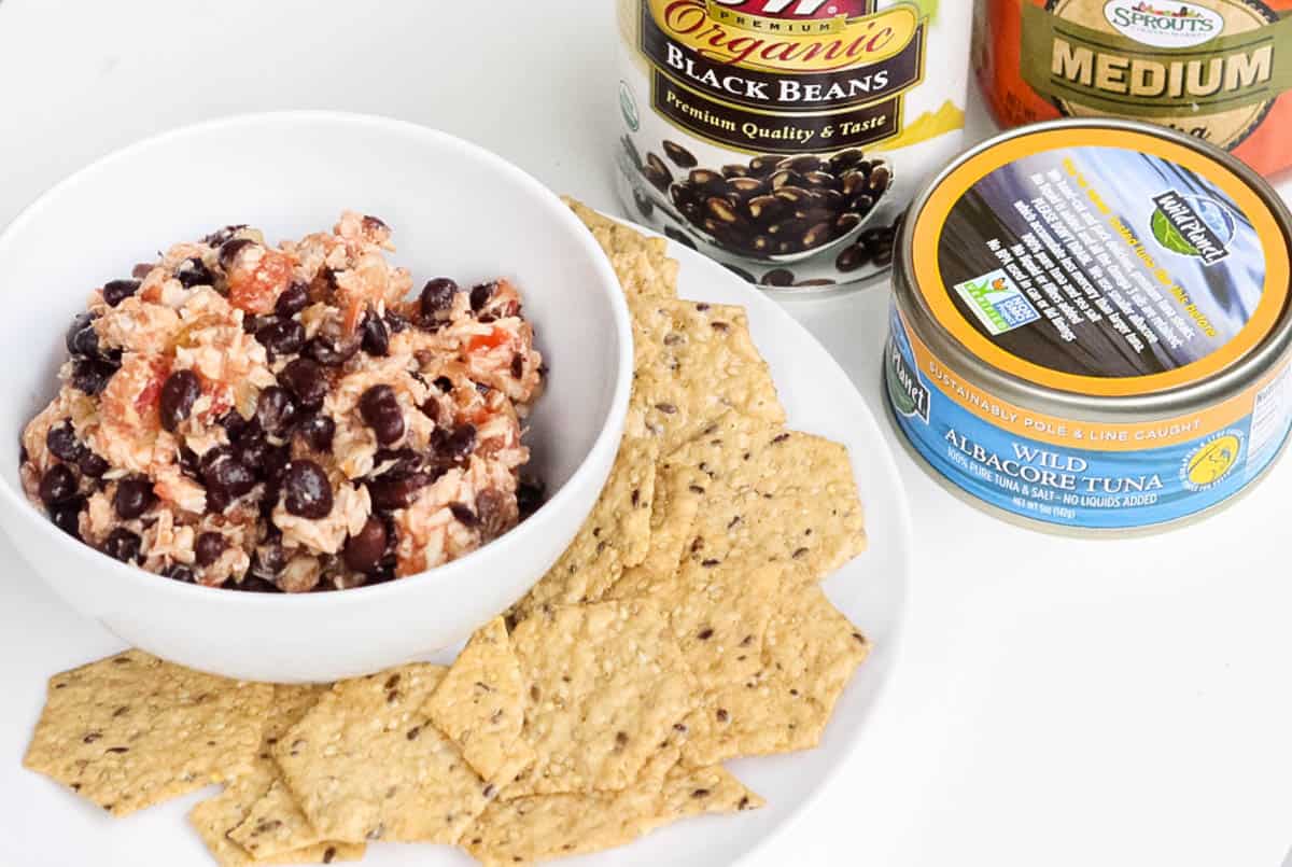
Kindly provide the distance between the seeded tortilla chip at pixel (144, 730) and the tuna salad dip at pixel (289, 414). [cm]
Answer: Just about 8.0 centimeters.
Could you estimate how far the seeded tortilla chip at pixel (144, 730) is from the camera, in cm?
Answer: Estimated at 63.1 centimeters.
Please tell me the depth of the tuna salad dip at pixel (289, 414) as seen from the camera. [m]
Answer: It's roughly 0.620 meters from the lens.
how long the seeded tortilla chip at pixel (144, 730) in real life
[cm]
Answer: About 5.2 centimeters.
